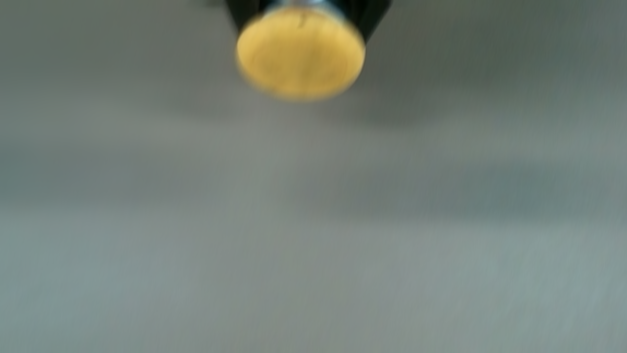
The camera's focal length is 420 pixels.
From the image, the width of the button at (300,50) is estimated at 4 cm.
